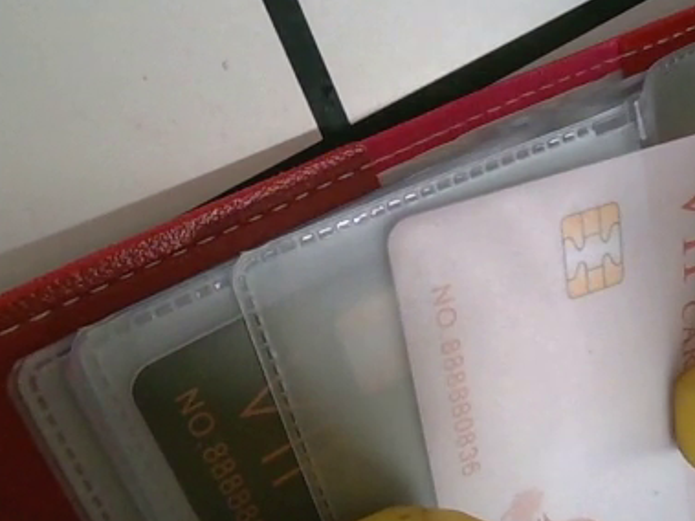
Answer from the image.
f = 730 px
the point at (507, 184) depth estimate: 9 centimetres
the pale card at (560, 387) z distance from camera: 10 centimetres
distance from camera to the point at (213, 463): 8 centimetres
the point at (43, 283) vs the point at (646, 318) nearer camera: The point at (43, 283)
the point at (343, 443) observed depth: 9 centimetres
